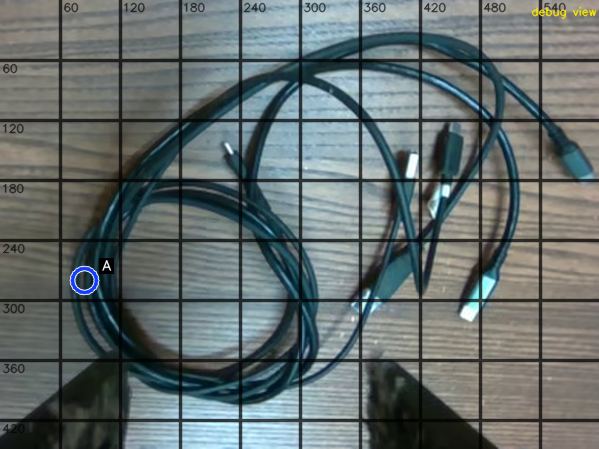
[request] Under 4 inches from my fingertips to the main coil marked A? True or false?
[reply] false
